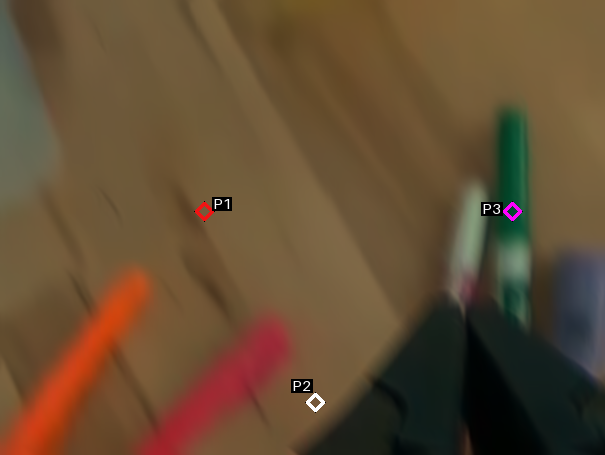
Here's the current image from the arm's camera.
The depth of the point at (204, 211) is 24.7 centimetres.
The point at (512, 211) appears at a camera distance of 21.0 centimetres.
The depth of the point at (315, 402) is 22.5 centimetres.
